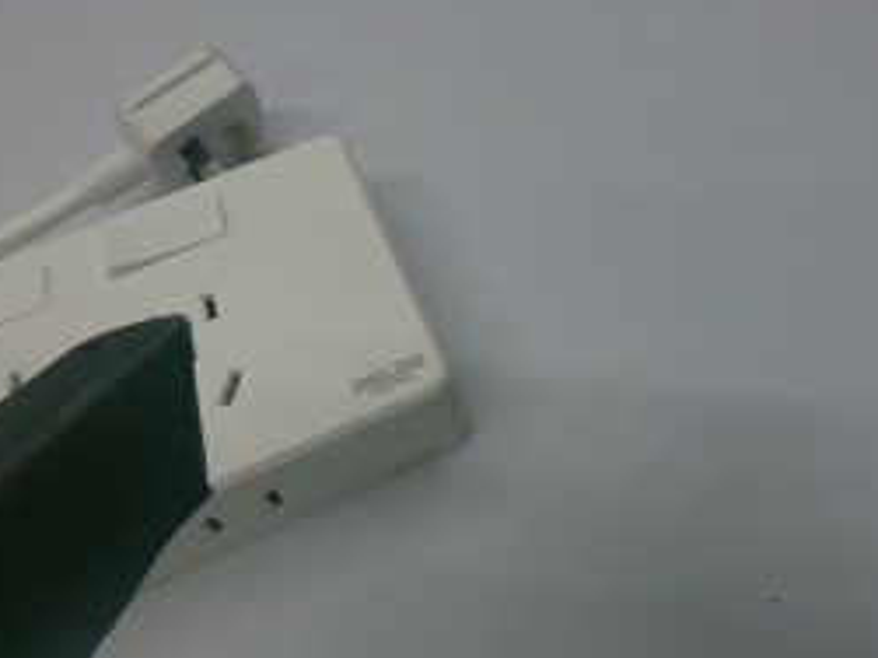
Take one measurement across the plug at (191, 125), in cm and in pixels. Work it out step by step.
Real size ~ 3.5 cm
Opposite edges: (144, 156), (250, 88)
Apparent size = sqrt((250 - 144)**2 + (156 - 88)**2) = 126 px
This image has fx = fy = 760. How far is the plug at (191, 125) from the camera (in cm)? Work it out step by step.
Distance from the camera = focal length * real size / apparent size = 760 * 3.5 / 126 = 21.1 cm
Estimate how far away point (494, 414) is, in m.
0.18
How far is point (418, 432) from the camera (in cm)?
16.2
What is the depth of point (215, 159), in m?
0.22
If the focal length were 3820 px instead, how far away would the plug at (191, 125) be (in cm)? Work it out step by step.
Distance from the camera = focal length * real size / apparent size = 3820 * 3.5 / 126 = 106.1 cm
